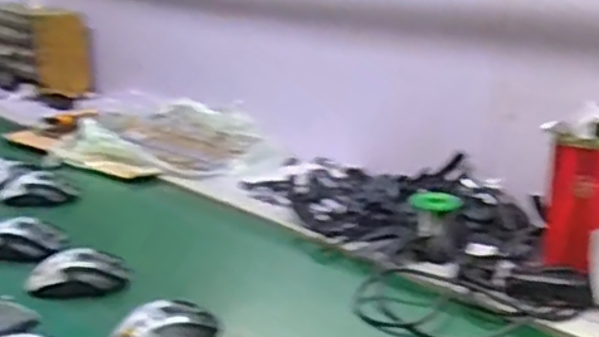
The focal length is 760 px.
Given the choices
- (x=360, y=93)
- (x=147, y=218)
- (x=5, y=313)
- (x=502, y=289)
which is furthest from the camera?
(x=360, y=93)

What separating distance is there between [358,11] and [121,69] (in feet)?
2.13

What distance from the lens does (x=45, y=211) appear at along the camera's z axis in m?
1.19

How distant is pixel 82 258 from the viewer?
0.94m

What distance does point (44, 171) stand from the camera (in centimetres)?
130.4

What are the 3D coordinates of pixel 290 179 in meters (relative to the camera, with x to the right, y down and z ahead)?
(-0.015, 0.018, 1.307)

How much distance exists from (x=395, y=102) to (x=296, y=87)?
275mm

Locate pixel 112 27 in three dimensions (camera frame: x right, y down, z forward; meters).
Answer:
(-0.426, -0.324, 1.802)

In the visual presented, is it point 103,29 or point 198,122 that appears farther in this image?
point 103,29

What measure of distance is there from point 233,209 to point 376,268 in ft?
1.11

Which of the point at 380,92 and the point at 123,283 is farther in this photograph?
the point at 380,92

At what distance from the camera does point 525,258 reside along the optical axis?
3.302 ft

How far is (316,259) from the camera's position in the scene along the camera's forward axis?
1063 mm

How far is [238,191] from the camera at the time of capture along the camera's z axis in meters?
1.29

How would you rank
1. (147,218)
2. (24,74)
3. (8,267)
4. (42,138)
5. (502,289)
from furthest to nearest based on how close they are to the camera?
(24,74), (42,138), (147,218), (8,267), (502,289)

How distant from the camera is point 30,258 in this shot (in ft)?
3.44

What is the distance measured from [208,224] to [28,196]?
29.8 cm

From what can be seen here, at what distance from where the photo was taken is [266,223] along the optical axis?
1174 millimetres

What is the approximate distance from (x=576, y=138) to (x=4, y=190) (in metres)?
0.87

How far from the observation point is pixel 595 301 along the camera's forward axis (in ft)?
2.87

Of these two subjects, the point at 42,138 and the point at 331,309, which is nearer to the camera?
the point at 331,309

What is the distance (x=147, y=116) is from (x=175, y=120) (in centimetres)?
5.9

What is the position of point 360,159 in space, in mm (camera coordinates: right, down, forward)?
(136, -21, 1690)
